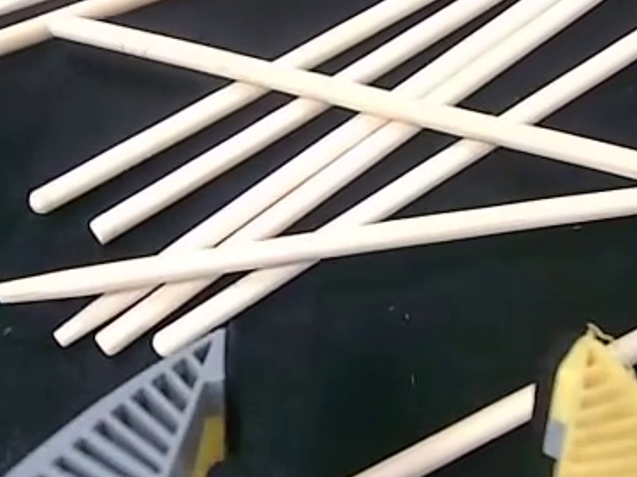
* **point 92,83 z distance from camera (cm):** 18.4
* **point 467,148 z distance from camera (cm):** 17.9
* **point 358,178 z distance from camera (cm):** 17.9
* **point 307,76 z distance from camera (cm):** 17.9
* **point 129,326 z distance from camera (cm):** 16.7
